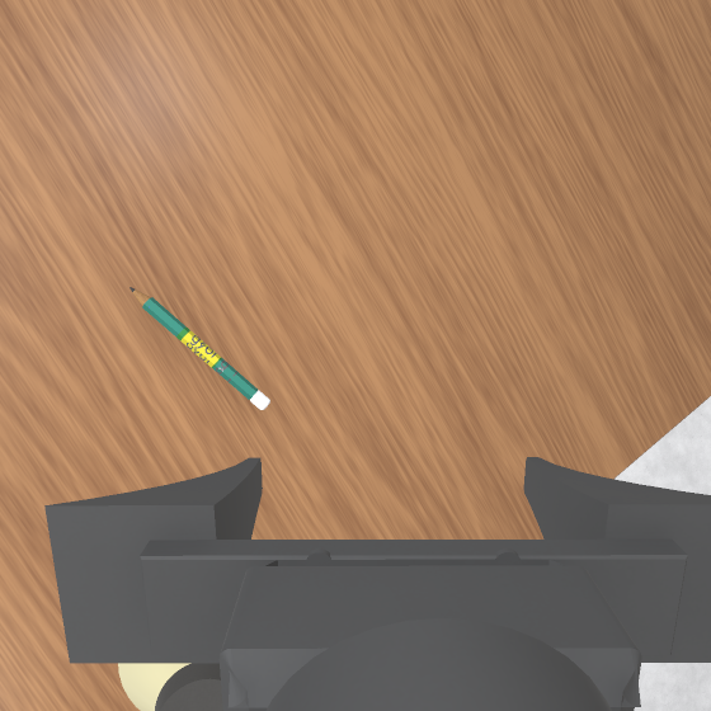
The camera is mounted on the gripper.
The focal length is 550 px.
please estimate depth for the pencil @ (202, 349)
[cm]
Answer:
Around 36.1 centimetres.
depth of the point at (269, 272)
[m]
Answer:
It's about 0.387 metres away.
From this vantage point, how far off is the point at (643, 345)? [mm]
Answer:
It's about 484 millimetres away.
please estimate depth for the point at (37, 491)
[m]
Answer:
Close to 0.335 metres.
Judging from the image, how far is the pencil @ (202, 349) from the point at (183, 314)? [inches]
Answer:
Best guess: 1.1 inches.
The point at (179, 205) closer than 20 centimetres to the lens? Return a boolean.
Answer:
False
